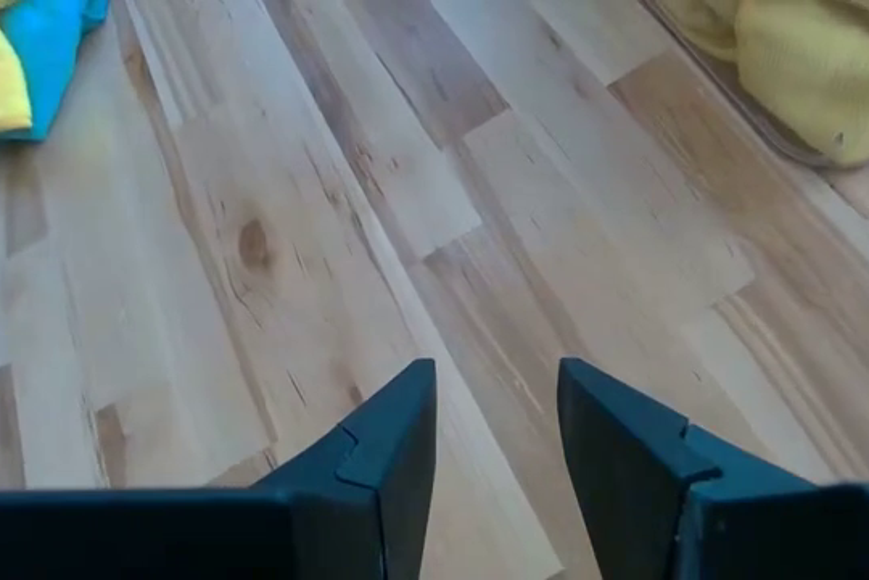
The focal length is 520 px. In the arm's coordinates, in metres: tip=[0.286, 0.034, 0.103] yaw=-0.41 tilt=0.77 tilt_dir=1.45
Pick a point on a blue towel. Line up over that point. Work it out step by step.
Blue towel: at (44, 24)
Spot straight below the gripper: (558, 436)
Offset right in the image ≈ -0.320 m
Offset up in the image ≈ 0.274 m
Image right, in the arm's axes = (cos(yaw), sin(yaw)) = (cos(-0.41), sin(-0.41)) = (0.917, -0.399)
Image up, in the arm's axes = (-sin(yaw), cos(yaw)) = (0.399, 0.917)
Move = offset right × image right + offset up × image up = -0.320 × (0.917, -0.399) + 0.274 × (0.399, 0.917) = (-0.184, 0.379) m
Goal = tip + move = (0.286, 0.034) + (-0.184, 0.379) = (0.102, 0.413) m
Length of the move = √((-0.184)² + 0.379²) = 0.421 m
Lined up already (within 0.02 m)? 0.421 ≥ 0.02, so no
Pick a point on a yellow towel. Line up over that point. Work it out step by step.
Yellow towel: at (848, 63)
Spot straight below the gripper: (558, 436)
Offset right in the image ≈ 0.120 m
Offset up in the image ≈ 0.126 m
Image right, in the arm's axes = (cos(yaw), sin(yaw)) = (cos(-0.41), sin(-0.41)) = (0.917, -0.399)
Image up, in the arm's axes = (-sin(yaw), cos(yaw)) = (0.399, 0.917)
Move = offset right × image right + offset up × image up = 0.120 × (0.917, -0.399) + 0.126 × (0.399, 0.917) = (0.160, 0.068) m
Goal = tip + move = (0.286, 0.034) + (0.160, 0.068) = (0.446, 0.102) m
Length of the move = √(0.160² + 0.068²) = 0.174 m
Lined up already (within 0.02 m)? 0.174 ≥ 0.02, so no
